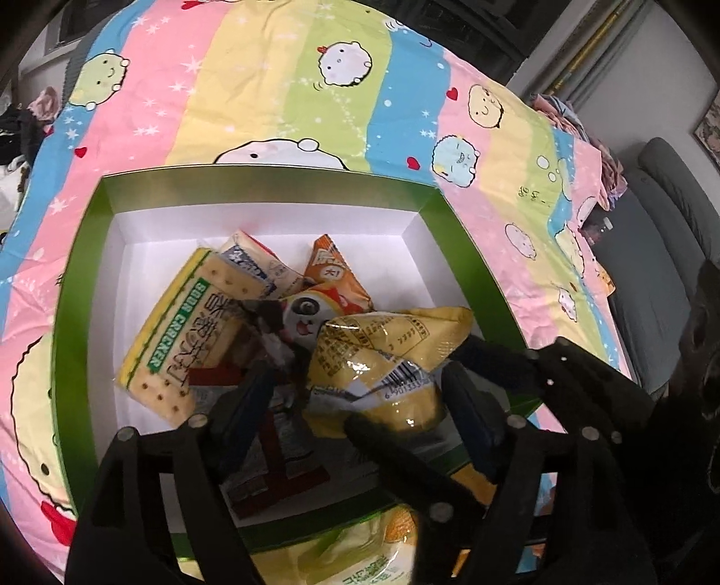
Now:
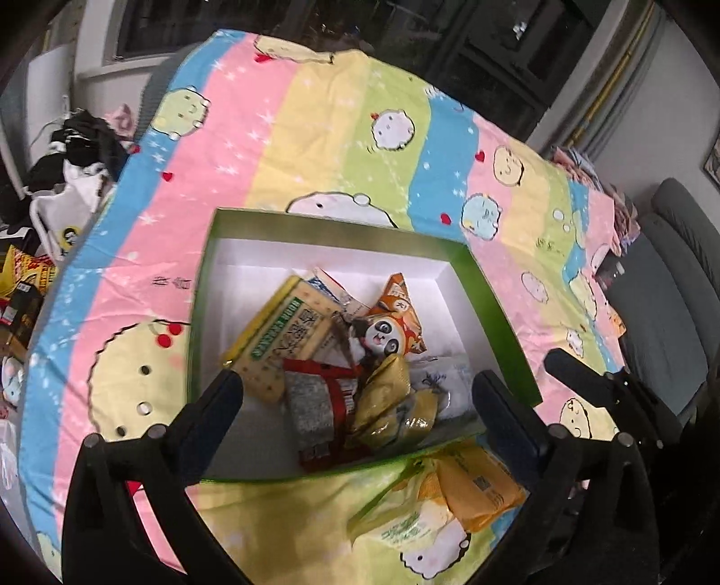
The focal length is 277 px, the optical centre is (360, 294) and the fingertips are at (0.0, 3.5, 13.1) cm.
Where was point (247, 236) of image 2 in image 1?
[149, 205]
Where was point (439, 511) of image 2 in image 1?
[412, 552]
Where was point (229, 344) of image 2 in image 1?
[124, 353]
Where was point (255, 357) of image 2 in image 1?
[153, 369]
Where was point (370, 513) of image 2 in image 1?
[327, 553]
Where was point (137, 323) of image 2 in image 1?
[40, 337]
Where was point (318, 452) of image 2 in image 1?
[252, 488]
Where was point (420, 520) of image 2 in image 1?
[389, 565]
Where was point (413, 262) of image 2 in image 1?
[372, 214]
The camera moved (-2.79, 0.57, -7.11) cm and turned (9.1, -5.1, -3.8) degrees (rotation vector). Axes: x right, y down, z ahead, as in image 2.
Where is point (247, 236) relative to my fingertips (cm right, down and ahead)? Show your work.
Same point in image 1: (149, 205)
Lens distortion: too large to triangulate
Depth by eye ≈ 23.0 cm
Right of the camera ≈ -10.2 cm
Down from the camera ≈ -5.1 cm
Offset = (right, down, depth) − fingertips = (-10.2, -5.1, 23.0) − (0.0, 3.5, 13.1) = (-10.2, -8.6, 9.9) cm
If I closed now, would that point be between the fingertips? no
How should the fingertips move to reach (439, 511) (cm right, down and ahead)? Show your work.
Same point in image 1: (412, 552)
Lens distortion: too large to triangulate
Depth by eye ≈ 14.4 cm
Right of the camera ≈ 5.5 cm
Down from the camera ≈ 15.4 cm
Offset = (right, down, depth) − fingertips = (5.5, 15.4, 14.4) − (0.0, 3.5, 13.1) = (5.5, 11.9, 1.3) cm
If I closed now, would that point be between the fingertips? no
